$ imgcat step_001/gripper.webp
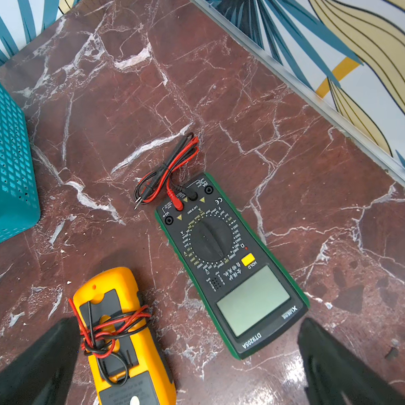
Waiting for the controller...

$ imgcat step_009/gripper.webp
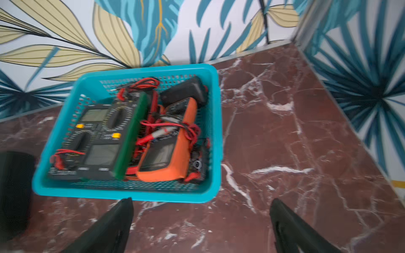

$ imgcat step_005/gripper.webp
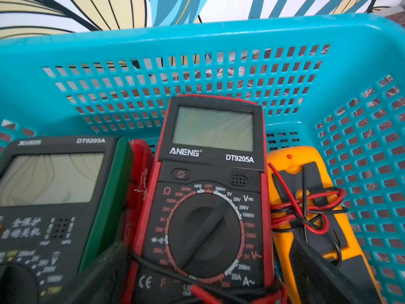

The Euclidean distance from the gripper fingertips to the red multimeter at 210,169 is 4.6 cm.
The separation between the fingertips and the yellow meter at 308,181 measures 11.0 cm.
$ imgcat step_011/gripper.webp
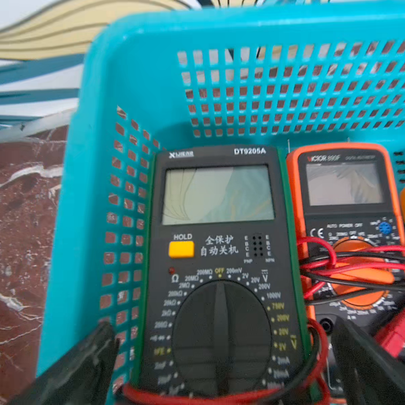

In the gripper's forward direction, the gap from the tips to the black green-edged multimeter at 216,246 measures 3.3 cm.
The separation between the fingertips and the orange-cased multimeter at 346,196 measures 13.0 cm.
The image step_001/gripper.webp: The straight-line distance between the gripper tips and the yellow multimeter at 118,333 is 16.1 cm.
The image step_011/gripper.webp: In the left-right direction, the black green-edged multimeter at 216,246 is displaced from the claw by 0.4 cm left.
